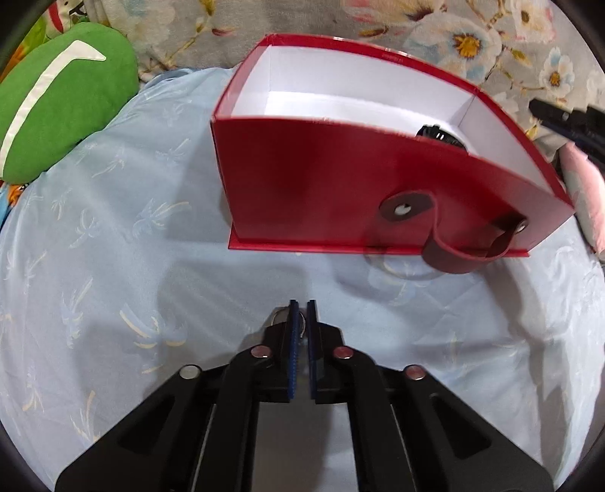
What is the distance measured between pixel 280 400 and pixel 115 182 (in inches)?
9.38

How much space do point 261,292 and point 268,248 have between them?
3.0 centimetres

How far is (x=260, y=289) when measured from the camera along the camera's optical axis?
0.444 feet

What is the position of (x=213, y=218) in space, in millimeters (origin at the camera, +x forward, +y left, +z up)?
(160, 65, 20)

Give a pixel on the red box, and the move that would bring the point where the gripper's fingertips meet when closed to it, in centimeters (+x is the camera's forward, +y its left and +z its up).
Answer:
(321,182), offset (-2.6, -0.9, 6.4)

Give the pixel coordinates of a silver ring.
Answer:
(281, 315)

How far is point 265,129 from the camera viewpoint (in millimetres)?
79

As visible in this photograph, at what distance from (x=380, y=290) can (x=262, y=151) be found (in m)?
0.109

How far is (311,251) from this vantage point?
0.504ft

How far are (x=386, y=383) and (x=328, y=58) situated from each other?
12.82 inches

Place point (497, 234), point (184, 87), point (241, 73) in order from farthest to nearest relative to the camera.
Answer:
point (184, 87), point (497, 234), point (241, 73)

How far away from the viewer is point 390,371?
7.2cm

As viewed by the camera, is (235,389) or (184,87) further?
(184,87)

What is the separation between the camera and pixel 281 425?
0.309 ft

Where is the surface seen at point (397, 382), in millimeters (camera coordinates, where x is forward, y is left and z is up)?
(66, -33, -48)

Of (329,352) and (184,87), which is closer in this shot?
(329,352)

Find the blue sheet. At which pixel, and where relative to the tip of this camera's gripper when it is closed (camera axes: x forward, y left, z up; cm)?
(114, 235), offset (1.0, 15.0, 4.3)

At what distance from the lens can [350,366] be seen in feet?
0.230

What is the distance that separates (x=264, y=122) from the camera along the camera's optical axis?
3.00 inches

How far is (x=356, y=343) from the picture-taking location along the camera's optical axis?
0.123m
